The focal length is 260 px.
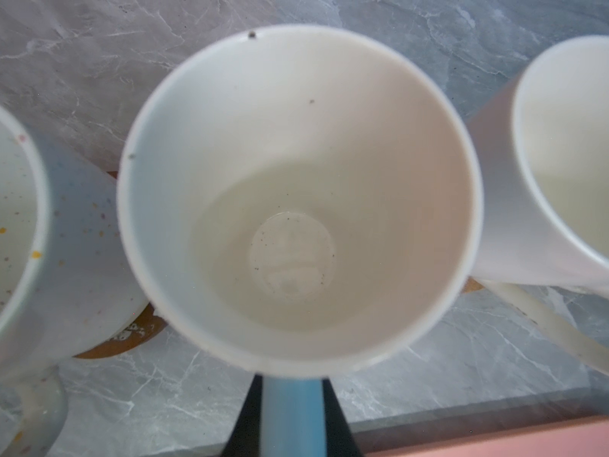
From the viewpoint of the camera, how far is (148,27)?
0.203 metres

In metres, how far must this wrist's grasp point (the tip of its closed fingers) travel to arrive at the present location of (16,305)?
0.082

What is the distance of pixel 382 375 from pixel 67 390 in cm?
19.6

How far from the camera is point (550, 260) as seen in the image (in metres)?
0.090

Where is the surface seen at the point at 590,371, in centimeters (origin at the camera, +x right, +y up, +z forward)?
(19.1, -9.0, 18.5)

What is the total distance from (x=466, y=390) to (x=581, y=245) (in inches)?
5.33

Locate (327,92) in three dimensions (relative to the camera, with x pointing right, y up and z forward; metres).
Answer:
(0.007, 0.039, 0.079)

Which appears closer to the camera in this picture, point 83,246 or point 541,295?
point 83,246

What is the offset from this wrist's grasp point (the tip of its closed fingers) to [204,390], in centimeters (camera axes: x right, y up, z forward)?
(-5.6, -4.5, 6.3)

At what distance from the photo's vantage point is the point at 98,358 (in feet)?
0.507

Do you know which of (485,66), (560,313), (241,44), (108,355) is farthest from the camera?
(485,66)

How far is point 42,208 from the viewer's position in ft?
0.224

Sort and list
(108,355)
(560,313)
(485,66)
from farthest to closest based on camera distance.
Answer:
1. (485,66)
2. (560,313)
3. (108,355)

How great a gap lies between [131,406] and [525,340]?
25.9 centimetres

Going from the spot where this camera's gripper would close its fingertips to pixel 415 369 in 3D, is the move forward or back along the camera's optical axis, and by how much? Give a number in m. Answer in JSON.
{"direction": "forward", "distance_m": 0.079}

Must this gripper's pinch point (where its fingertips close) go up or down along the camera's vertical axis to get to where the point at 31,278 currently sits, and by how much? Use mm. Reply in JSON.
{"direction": "up", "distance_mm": 37}

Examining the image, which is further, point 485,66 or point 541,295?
point 485,66

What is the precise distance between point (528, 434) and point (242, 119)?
0.233 m

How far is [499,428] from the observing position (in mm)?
172

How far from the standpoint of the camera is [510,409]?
0.573 feet

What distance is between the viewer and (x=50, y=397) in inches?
3.99

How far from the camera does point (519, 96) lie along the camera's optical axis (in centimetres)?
8.7

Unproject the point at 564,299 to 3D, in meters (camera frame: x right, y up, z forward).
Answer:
(0.184, -0.047, 0.194)

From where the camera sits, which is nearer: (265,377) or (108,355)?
(265,377)

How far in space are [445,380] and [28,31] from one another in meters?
0.397

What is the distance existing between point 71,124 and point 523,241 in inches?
10.87

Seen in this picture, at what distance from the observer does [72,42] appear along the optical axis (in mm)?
194
